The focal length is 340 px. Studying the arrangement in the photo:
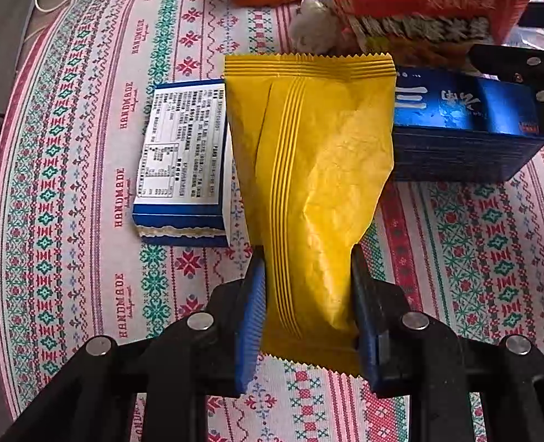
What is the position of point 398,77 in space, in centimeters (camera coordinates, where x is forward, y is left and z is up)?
(15.8, -6.6, 7.4)

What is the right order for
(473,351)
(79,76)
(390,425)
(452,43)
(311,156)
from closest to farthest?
1. (473,351)
2. (311,156)
3. (452,43)
4. (390,425)
5. (79,76)

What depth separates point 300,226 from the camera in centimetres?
10.4

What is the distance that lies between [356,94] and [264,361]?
0.15 meters

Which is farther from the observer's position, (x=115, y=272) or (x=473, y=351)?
(x=115, y=272)

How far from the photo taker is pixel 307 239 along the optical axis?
4.05 inches

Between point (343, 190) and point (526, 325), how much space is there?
0.18 meters

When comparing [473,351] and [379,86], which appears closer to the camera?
[473,351]

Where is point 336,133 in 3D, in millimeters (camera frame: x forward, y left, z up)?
(115, -22, 30)

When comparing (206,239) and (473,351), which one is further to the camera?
(206,239)

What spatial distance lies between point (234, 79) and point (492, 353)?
0.13m

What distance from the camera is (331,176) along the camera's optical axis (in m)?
0.11

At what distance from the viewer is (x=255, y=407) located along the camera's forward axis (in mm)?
179

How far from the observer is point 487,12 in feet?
0.39

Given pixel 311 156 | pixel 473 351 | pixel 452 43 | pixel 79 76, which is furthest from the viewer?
pixel 79 76

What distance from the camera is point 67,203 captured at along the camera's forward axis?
0.22 meters

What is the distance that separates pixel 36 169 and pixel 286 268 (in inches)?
9.22

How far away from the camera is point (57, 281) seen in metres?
0.20

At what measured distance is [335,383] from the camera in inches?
7.02

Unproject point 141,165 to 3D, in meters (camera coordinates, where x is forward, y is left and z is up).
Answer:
(0.199, 0.082, 0.032)

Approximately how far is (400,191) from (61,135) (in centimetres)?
25.7

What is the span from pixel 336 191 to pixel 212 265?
0.372 ft

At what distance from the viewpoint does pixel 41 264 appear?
20.9cm
